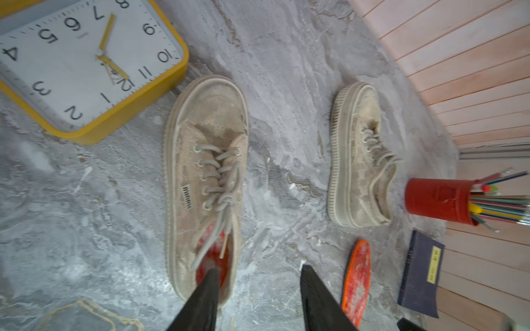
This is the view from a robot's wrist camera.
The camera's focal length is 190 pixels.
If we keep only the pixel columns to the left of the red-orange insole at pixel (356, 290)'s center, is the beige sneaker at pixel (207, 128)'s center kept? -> yes
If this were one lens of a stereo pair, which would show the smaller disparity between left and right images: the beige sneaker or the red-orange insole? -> the red-orange insole
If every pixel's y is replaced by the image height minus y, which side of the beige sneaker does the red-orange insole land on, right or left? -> right
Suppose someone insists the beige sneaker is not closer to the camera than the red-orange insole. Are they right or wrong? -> wrong
